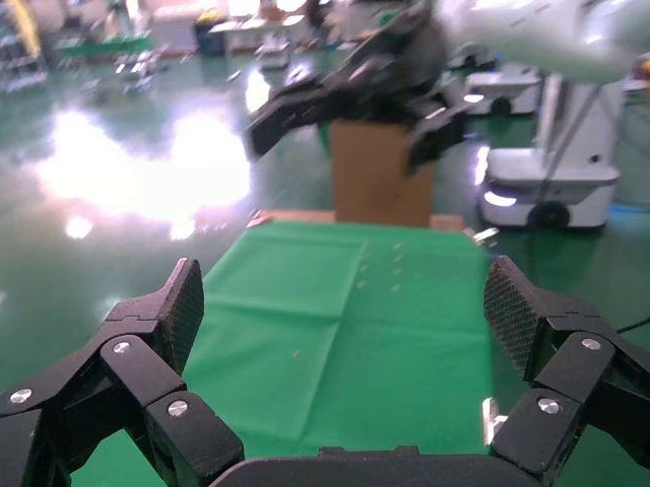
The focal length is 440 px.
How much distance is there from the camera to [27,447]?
3.04 inches

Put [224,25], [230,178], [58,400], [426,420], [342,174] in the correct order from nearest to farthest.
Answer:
[58,400] < [426,420] < [342,174] < [230,178] < [224,25]

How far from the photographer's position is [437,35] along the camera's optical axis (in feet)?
1.12

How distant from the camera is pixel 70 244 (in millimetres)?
2311

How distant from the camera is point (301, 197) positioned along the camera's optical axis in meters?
2.74

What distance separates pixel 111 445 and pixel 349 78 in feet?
1.97

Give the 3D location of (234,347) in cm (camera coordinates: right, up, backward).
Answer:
(-16.4, -18.7, -78.8)

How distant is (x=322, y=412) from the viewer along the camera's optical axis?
0.67 m

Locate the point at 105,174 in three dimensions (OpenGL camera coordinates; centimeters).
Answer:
(-153.8, 48.6, -304.6)

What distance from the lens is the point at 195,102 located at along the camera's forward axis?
14.487 ft

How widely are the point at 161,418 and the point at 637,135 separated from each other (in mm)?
4124

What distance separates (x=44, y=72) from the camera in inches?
207.50

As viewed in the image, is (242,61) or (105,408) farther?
(242,61)

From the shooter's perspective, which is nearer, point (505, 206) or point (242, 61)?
point (505, 206)

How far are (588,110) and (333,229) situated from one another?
1.49 meters

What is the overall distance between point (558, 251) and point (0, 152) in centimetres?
393.6

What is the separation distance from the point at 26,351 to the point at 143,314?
1.94 meters

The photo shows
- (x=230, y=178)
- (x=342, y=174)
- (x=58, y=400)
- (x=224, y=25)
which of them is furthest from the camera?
(x=224, y=25)

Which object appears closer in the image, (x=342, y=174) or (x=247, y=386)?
(x=247, y=386)

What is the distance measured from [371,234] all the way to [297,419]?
1.849 feet

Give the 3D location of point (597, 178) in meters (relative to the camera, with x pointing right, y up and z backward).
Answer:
(1.261, 0.303, -2.064)

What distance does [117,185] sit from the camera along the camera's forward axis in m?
2.90

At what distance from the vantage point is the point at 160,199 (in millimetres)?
2728
